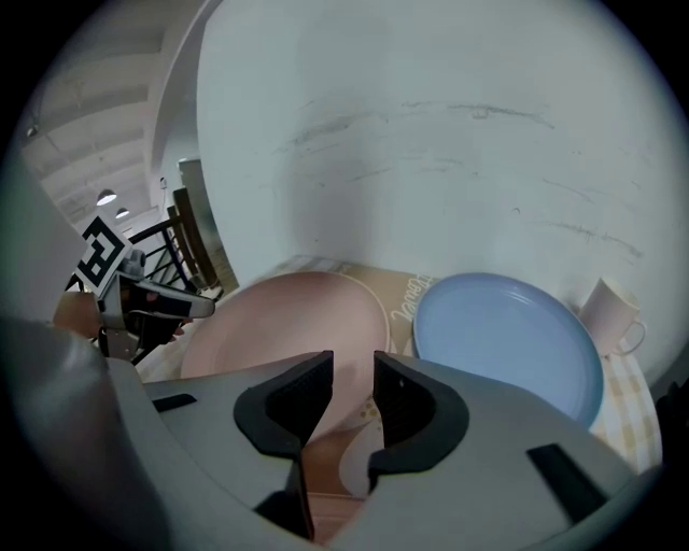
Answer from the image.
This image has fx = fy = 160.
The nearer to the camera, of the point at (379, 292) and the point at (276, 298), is the point at (276, 298).
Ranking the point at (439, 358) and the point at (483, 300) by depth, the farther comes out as the point at (483, 300).
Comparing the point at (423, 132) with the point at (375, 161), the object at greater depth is the point at (375, 161).
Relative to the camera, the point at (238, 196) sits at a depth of 465 millimeters.
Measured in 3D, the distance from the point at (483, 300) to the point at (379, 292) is 161 millimeters.
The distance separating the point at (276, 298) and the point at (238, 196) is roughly 497 millimeters.
